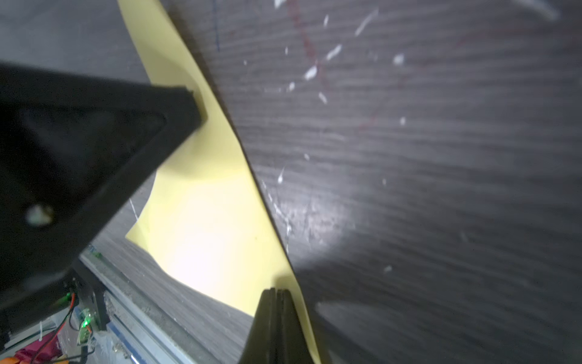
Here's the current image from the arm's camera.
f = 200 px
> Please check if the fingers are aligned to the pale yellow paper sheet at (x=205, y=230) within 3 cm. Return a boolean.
false
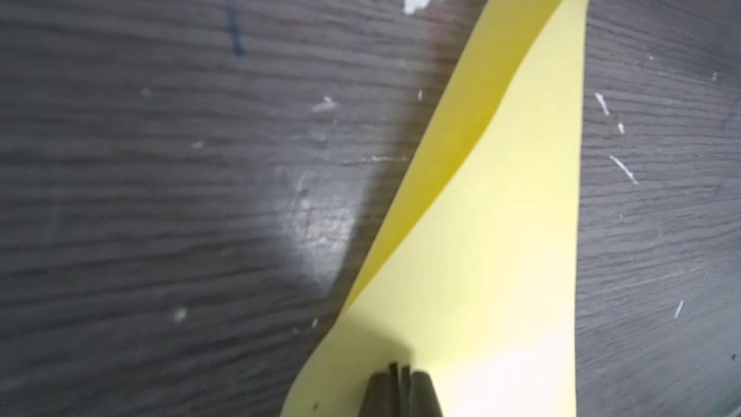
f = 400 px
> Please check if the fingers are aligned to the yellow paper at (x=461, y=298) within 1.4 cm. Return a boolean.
false
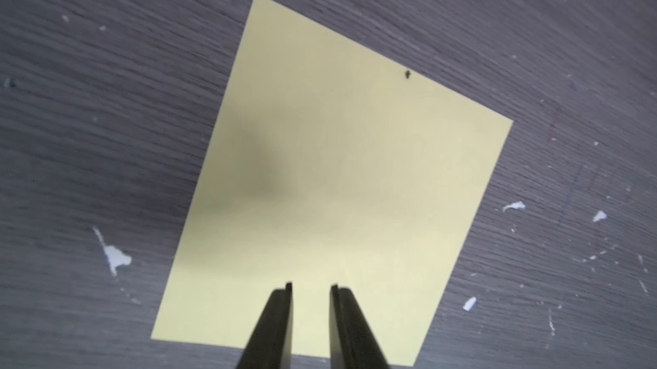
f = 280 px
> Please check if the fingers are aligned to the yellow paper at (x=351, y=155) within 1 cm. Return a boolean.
false
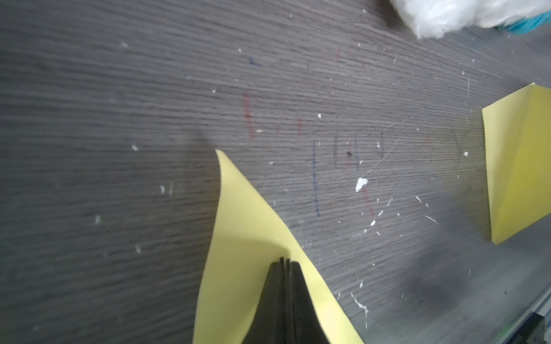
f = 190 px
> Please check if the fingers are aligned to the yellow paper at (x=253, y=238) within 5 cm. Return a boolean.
true
